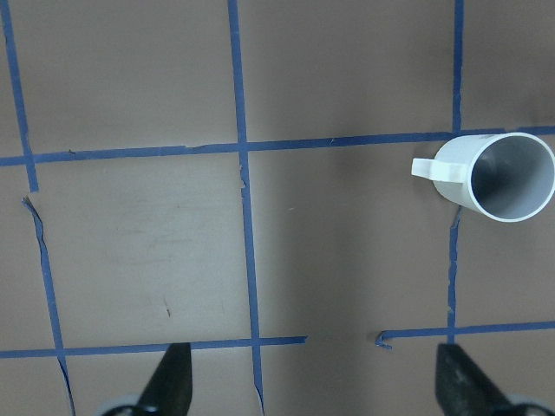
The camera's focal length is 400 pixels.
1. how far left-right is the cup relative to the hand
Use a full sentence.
Lining my fingers up with the cup takes a sideways move of 23.3 cm to the right.
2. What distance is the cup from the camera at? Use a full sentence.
The image puts the cup at a depth of 45.0 cm.
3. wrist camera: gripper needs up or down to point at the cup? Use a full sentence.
Pointing the TCP at the cup means moving it in the image up.
